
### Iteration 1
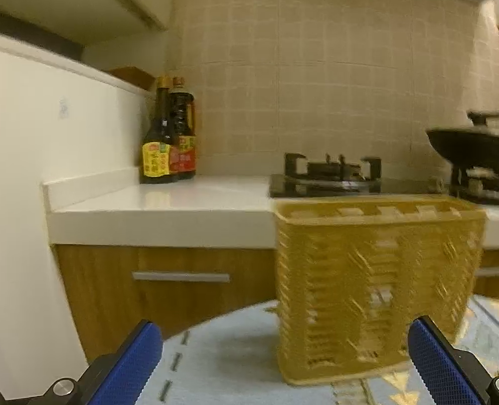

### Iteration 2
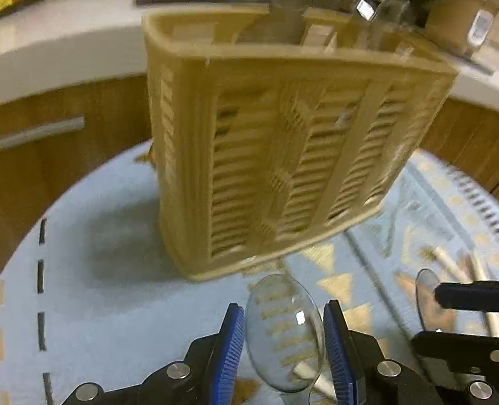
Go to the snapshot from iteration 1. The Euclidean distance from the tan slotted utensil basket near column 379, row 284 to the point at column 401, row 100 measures 88 centimetres.
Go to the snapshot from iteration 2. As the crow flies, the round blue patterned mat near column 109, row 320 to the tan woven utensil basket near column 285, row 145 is 14 centimetres.

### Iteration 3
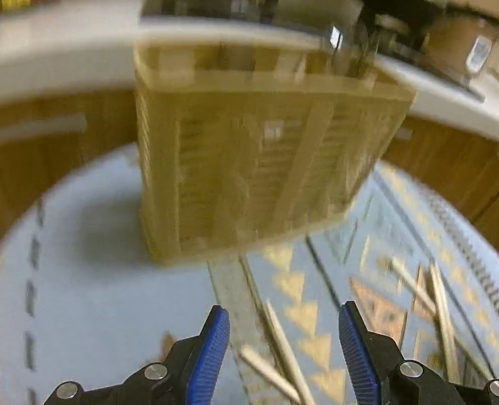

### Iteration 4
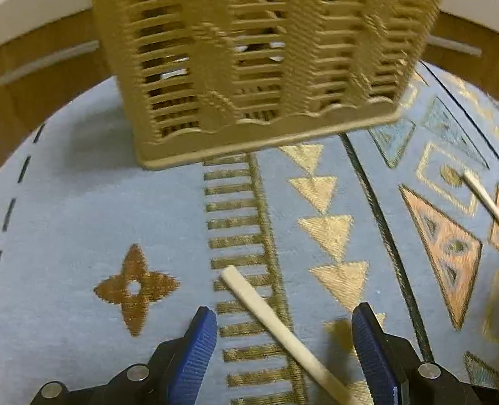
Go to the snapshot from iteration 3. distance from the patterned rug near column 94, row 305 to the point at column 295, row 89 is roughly 19 centimetres

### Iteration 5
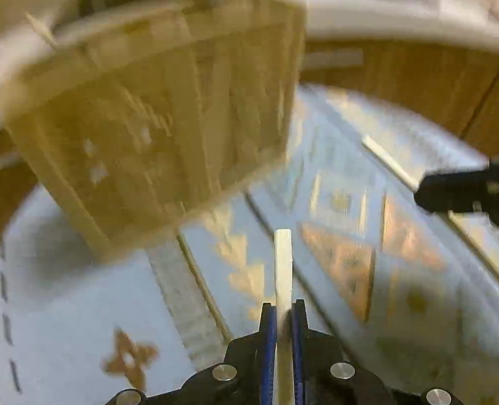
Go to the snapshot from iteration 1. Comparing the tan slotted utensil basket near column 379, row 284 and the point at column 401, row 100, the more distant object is the point at column 401, row 100.
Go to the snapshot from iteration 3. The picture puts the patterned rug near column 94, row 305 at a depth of 19 centimetres.
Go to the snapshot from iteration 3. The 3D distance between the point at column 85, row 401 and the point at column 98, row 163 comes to 26 centimetres.
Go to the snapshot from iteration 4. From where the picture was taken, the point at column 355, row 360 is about 11 centimetres away.
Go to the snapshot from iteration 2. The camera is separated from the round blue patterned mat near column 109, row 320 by 16 centimetres.
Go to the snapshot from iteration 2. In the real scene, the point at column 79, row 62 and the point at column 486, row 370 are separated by 34 centimetres, point to point.
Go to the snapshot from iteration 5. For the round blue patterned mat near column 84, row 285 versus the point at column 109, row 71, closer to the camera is the point at column 109, row 71.
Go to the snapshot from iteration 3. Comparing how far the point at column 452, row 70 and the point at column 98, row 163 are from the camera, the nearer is the point at column 98, row 163.
